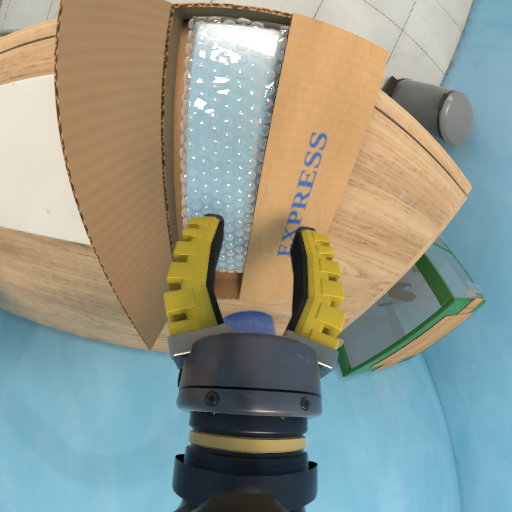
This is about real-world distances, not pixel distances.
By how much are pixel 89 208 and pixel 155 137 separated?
61 millimetres

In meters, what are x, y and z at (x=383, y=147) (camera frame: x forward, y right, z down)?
(0.168, 0.123, -0.105)

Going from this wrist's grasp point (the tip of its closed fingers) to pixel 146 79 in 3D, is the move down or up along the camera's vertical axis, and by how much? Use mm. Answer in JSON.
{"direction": "up", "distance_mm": 91}

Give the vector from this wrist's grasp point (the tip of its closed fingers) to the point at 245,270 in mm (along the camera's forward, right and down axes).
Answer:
(92, -11, 18)

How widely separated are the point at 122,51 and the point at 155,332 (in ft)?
0.732

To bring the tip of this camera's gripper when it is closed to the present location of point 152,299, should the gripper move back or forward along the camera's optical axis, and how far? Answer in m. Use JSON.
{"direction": "forward", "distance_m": 0.051}

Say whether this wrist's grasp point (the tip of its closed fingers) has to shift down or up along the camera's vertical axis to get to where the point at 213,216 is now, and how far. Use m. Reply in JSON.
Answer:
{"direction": "up", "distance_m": 0.019}

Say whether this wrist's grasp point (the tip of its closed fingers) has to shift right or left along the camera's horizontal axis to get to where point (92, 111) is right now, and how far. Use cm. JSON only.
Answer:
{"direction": "left", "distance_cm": 7.2}

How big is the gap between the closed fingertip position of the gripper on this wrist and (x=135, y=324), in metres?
0.119

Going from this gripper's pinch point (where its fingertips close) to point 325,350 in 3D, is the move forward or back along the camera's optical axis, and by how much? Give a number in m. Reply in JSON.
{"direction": "back", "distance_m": 0.053}

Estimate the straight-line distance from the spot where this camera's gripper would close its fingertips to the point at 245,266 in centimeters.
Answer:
9.0

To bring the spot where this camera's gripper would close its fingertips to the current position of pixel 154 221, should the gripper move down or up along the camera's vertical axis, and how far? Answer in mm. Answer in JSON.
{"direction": "up", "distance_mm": 22}

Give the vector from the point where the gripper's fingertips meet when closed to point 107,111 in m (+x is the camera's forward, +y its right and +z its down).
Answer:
(-0.054, -0.069, -0.063)

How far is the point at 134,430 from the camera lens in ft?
0.950

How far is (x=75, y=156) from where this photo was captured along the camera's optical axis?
63 millimetres

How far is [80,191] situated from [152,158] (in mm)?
57

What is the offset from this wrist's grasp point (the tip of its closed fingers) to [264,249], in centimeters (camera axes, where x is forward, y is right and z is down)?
(7.5, 0.7, -0.3)

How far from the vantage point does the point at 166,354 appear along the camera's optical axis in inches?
17.35

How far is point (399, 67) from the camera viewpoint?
0.601 meters

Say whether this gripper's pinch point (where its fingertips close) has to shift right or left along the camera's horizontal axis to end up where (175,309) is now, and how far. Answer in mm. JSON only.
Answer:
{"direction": "left", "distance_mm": 31}
